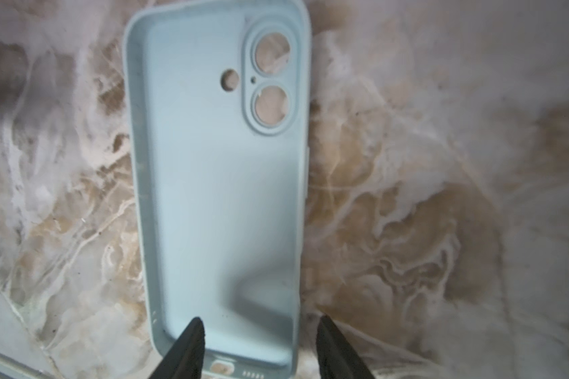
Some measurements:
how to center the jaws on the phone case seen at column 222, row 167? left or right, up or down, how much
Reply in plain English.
I'd say 16 millimetres left and 55 millimetres up.
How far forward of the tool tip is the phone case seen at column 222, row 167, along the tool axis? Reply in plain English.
34 millimetres forward.
